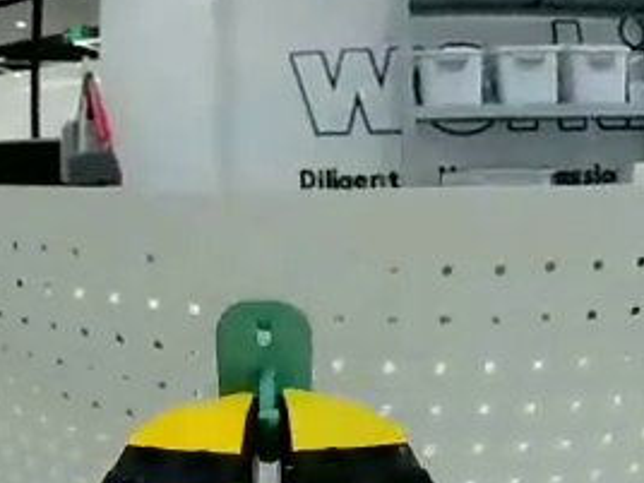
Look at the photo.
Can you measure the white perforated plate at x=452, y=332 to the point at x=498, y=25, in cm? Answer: 253.8
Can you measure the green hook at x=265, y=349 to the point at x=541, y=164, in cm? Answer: 255.1
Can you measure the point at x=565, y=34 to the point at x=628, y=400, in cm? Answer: 262.8
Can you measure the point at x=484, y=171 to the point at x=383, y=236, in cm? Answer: 229.1
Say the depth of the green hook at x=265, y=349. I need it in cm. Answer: 12.9
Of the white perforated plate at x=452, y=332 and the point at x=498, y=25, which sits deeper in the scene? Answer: point at x=498, y=25
